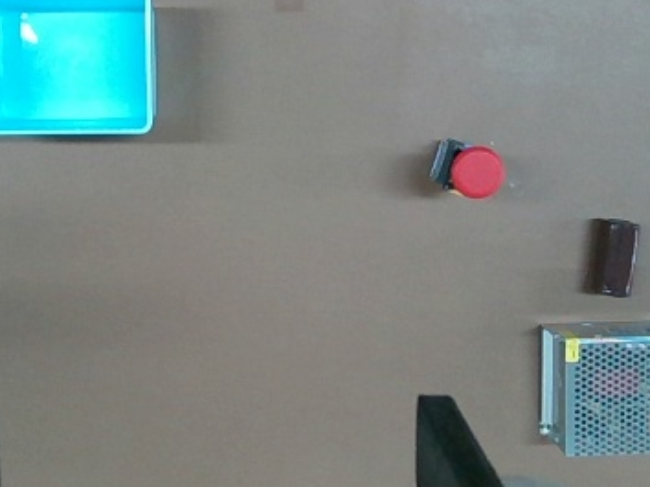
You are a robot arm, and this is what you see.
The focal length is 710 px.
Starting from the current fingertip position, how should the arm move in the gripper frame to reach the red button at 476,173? 17.4 centimeters to the right / 0.9 centimeters up / 36.8 centimeters forward
